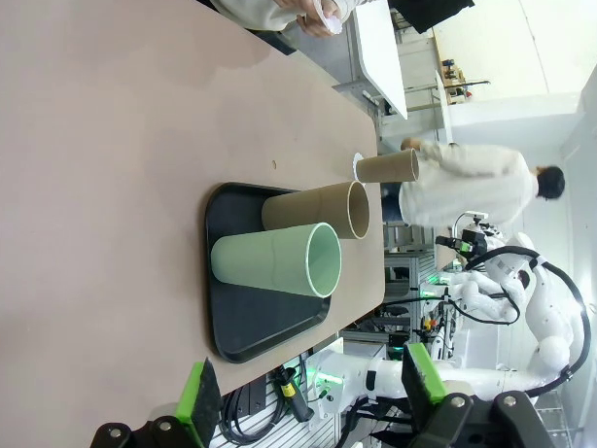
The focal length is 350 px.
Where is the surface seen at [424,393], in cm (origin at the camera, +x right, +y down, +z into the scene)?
(4.1, 5.5, 10.0)

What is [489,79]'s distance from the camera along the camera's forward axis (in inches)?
150.76

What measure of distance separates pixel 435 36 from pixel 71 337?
5.058m

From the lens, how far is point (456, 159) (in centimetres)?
151.2

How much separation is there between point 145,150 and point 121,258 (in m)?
0.130

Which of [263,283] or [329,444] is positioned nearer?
[263,283]

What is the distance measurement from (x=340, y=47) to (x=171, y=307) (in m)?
3.124

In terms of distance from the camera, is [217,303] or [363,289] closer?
[217,303]

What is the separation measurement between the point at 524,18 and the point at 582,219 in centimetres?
277.0

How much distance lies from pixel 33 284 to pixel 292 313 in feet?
1.476

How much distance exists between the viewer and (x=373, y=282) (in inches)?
39.42

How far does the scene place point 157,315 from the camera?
386mm

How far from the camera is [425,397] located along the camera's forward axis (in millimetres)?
98

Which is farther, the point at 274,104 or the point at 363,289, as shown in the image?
the point at 363,289

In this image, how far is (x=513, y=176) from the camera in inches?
55.13

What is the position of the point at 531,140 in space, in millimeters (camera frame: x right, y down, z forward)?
(3077, -1111, 3853)

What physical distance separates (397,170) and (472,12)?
463.0 centimetres

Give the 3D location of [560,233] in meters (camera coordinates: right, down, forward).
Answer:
(3.738, 0.134, 4.042)

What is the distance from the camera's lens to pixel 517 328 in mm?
4565

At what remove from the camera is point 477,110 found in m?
3.554

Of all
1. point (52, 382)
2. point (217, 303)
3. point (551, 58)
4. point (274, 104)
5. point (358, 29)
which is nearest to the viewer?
point (52, 382)

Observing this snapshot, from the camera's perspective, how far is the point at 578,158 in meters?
3.372

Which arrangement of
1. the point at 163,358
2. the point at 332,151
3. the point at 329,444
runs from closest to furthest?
the point at 163,358 < the point at 332,151 < the point at 329,444
